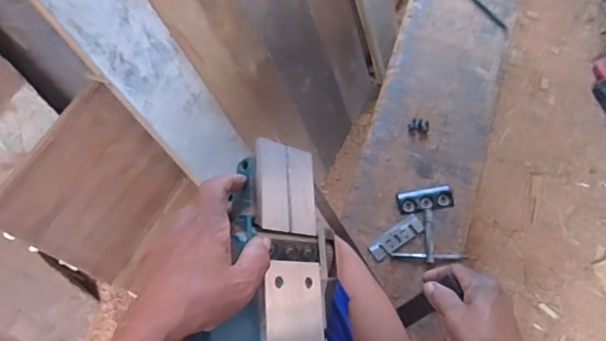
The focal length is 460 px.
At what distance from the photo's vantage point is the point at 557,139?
1.342 m

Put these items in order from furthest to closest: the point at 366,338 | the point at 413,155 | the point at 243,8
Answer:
the point at 243,8
the point at 413,155
the point at 366,338

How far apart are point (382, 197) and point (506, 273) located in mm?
728

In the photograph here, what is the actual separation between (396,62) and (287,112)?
0.302 meters

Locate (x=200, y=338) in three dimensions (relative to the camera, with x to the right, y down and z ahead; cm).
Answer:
(-8.4, 13.9, 38.1)

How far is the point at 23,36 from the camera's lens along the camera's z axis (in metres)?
0.616

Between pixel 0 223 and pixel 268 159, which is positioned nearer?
pixel 268 159

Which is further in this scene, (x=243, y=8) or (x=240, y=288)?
(x=243, y=8)

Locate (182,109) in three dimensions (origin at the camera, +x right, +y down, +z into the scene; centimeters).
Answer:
(-19.2, -9.7, 73.3)

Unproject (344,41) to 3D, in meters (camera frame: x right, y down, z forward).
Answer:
(0.100, -0.313, 1.120)

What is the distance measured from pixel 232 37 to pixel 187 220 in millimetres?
462

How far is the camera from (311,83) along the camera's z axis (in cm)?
103.6

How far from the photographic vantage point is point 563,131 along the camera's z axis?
4.414ft

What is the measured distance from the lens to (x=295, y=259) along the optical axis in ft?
1.491

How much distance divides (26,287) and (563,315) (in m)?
1.203

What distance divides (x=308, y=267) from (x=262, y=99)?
508 millimetres

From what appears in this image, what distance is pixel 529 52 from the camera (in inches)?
54.59

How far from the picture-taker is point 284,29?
90.8 centimetres

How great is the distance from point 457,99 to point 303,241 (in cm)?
40.5

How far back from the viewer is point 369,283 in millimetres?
554

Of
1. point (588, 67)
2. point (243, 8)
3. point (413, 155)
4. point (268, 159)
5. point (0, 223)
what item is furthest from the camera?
point (588, 67)

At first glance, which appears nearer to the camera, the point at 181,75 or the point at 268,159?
the point at 268,159

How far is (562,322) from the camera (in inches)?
45.96
